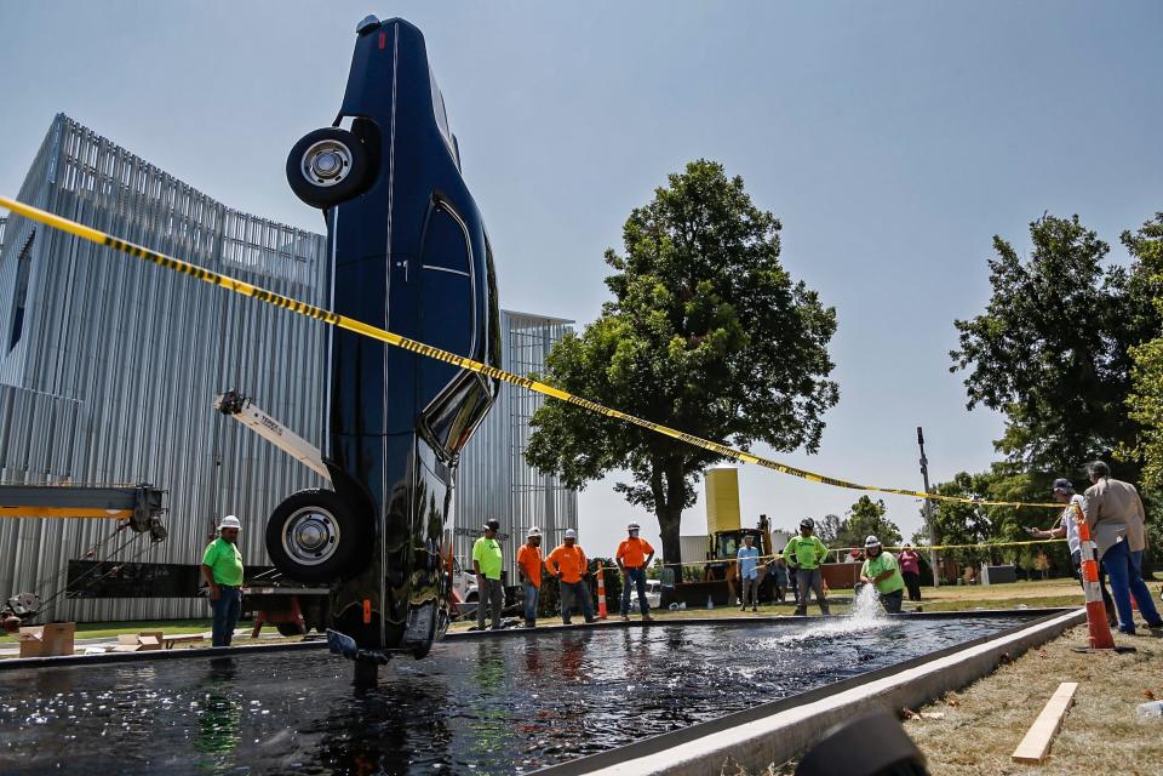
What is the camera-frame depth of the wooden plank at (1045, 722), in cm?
290.8
